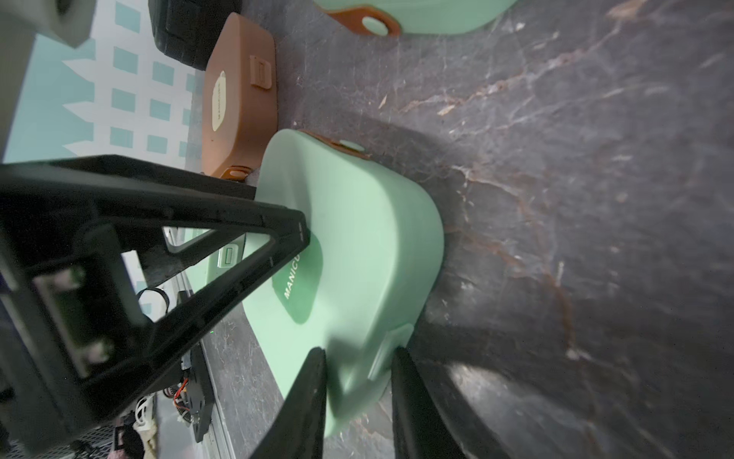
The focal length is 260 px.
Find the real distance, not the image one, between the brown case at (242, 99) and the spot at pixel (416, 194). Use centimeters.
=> About 15 cm.
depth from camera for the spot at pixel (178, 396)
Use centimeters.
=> Somewhere near 32 cm.
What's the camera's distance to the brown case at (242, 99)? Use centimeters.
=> It's about 18 cm away.
